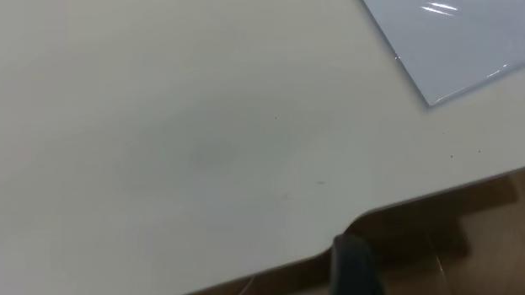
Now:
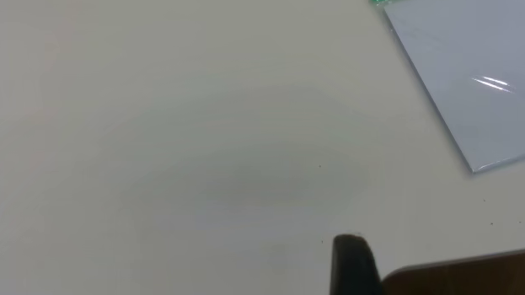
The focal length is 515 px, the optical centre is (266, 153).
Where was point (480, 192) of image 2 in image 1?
[438, 126]
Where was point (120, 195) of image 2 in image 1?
[69, 173]
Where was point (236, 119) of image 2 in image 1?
[182, 77]
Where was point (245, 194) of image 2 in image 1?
[202, 157]
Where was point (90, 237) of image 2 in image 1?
[43, 221]
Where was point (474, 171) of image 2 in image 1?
[430, 105]
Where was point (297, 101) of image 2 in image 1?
[244, 51]
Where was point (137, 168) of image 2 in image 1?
[83, 142]
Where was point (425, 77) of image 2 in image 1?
[374, 11]
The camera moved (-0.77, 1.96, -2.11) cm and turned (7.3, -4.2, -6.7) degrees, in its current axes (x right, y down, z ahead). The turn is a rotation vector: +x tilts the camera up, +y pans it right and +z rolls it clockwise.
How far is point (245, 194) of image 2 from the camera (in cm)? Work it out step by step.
Match in image 1: (202, 157)
Lens distortion: small
Without the rotation = (202, 157) rotated by (-7.3, 4.2, 6.7) degrees = (236, 217)
Shift in y = 217 - 194 = 23 px
Pixels from centre = 217 - 153 = 64 px
Depth = (focal length * move down - pixels from centre * move ahead) / shift = (515 * 1.96 - 64 * (-2.11)) / 23 = (1009.4 - (-135.04)) / 23 = 1144.44 / 23 = 49.8 cm
